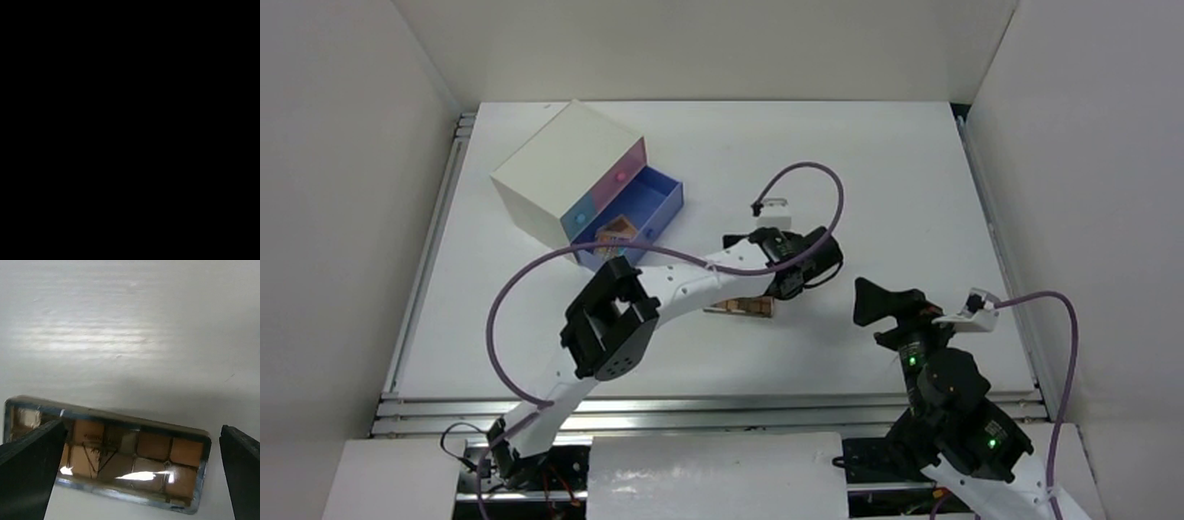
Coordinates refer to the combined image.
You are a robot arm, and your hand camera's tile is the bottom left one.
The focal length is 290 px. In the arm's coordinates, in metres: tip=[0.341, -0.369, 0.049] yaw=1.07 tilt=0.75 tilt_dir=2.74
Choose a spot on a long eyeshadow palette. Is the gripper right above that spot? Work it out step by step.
Long eyeshadow palette: at (130, 455)
Going straight down, the gripper lands at: (146, 417)
Gap right in the picture: about -0.010 m
Gap up in the picture: about -0.024 m
Picture right, in the arm's axes = (cos(yaw), sin(yaw)) = (cos(1.07), sin(1.07)) = (0.480, 0.877)
Picture up, in the arm's axes = (-sin(yaw), cos(yaw)) = (-0.877, 0.480)
Move = gap right * picture right + gap up * picture up = -0.010 * (0.480, 0.877) + (-0.024) * (-0.877, 0.480) = (0.016, -0.020) m
Goal = tip + move = (0.341, -0.369) + (0.016, -0.020) = (0.357, -0.389) m
Length of the move = sqrt(0.016^2 + (-0.020)^2) = 0.026 m
Lined up (within 0.02 m)? 0.026 >= 0.02, so no
